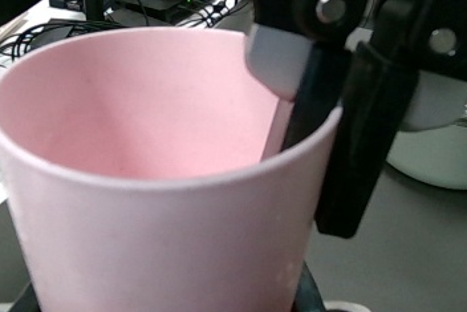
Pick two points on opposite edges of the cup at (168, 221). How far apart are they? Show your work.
True size ≈ 5.6 cm
Endpoints: (13, 221), (311, 221)
Size in pixels = 311 - 13 = 298 px
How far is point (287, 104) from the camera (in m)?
0.12
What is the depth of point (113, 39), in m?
0.14
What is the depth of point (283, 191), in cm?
8.7
